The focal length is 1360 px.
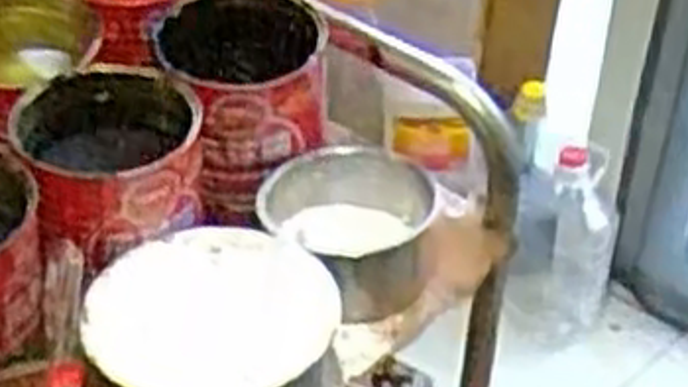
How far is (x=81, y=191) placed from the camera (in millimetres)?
1018

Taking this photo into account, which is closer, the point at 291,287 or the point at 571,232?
the point at 291,287

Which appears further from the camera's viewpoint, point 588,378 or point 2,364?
point 588,378

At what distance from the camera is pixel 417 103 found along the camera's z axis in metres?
1.847

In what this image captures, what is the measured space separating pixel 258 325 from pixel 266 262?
62 mm

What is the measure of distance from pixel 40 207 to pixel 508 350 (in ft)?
3.741

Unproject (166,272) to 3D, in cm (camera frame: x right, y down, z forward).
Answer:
(-13.7, 6.1, 104.4)

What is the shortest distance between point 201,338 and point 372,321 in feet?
0.608

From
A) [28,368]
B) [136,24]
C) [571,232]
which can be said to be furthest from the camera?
[571,232]

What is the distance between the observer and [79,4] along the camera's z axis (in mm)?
1152

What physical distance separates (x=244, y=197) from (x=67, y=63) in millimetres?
188

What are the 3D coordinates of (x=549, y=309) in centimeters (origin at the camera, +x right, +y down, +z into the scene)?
(31.4, 17.8, 210.7)

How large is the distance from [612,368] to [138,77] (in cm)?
113.6

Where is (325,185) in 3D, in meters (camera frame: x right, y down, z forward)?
(-0.017, -0.007, 1.212)

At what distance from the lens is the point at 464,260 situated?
1229mm

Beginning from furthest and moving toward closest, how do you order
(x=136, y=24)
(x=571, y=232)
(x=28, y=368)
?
(x=571, y=232) → (x=136, y=24) → (x=28, y=368)

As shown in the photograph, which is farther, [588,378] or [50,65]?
[588,378]

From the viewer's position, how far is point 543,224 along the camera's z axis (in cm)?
200.0

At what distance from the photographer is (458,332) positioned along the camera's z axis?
1344 millimetres

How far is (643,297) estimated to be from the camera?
2.060m

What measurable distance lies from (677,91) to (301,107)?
104.5 cm

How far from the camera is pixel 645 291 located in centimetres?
206.0

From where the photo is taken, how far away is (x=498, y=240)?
1.203 meters
